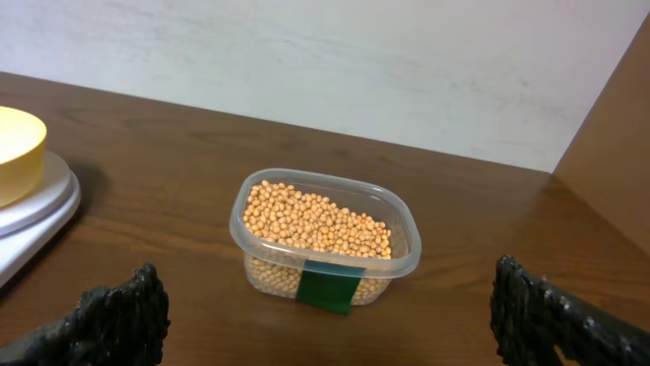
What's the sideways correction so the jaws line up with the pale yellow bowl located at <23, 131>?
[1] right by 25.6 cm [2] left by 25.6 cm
2
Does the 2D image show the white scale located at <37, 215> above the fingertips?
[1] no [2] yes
2
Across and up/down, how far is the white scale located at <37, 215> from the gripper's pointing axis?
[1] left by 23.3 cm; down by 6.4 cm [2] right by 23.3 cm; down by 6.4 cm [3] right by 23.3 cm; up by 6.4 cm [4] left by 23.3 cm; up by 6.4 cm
1
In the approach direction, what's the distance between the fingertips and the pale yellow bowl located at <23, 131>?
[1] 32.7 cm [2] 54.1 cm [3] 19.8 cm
3
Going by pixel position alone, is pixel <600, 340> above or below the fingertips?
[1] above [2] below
2
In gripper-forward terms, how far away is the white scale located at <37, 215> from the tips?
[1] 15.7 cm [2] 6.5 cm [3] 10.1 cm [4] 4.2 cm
1
